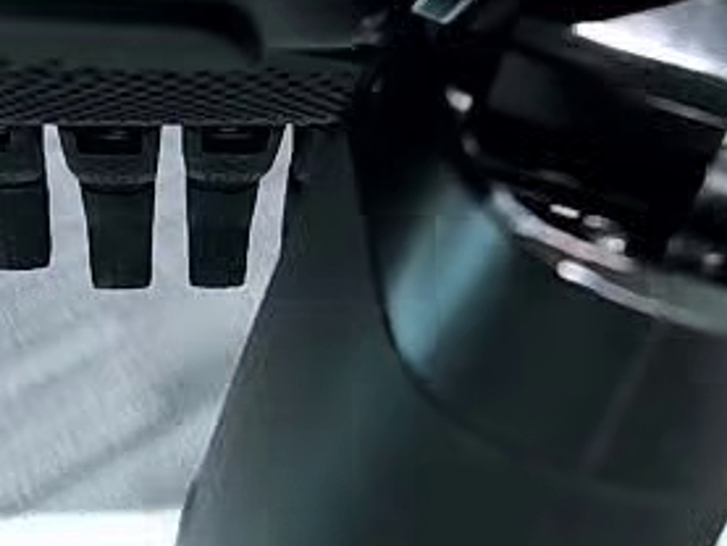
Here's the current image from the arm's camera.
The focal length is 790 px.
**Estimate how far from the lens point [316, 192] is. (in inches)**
Depth: 3 in.

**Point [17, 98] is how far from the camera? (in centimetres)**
Looks like 8 cm.

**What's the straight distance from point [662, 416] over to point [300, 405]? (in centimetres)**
3 cm or so.

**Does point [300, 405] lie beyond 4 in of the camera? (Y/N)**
N

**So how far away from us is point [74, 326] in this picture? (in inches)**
I'd say 24 in.

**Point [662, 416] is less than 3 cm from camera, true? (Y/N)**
N

